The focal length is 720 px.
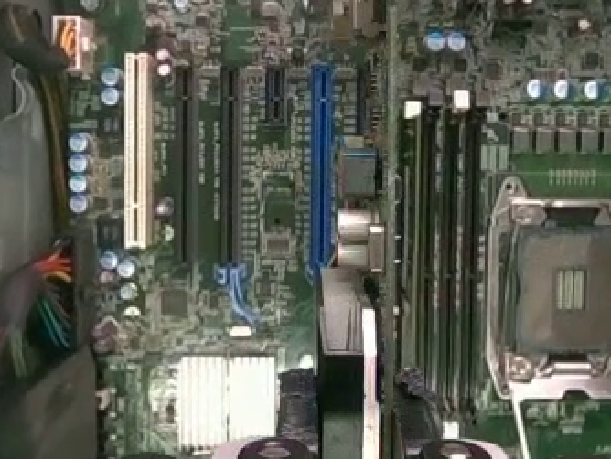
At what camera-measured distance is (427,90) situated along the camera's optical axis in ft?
1.046

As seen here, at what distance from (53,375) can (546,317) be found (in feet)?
0.700

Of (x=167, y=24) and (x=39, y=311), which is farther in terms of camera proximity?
(x=167, y=24)

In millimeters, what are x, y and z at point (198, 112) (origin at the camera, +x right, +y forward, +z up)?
(-48, 324, 53)

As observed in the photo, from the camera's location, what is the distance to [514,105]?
0.324m

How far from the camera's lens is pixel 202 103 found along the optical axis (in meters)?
0.324

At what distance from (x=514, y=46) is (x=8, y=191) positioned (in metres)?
0.226

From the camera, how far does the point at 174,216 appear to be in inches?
12.93

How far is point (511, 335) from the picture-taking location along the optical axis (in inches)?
13.17

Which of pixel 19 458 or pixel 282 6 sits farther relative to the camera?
pixel 282 6

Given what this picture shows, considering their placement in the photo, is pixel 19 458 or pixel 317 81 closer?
pixel 19 458

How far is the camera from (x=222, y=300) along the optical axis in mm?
334

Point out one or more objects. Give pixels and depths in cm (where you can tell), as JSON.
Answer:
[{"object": "motherboard", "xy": [264, 202], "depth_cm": 32.9}, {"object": "empty processor socket", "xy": [573, 291], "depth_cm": 33.2}, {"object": "gpu", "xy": [350, 428]}]

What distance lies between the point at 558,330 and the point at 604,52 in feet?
0.425

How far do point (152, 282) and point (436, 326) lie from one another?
0.131m

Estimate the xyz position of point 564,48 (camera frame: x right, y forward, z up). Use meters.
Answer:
(0.118, 0.321, 0.083)

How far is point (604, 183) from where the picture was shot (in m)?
0.327

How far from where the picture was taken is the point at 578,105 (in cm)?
32.3
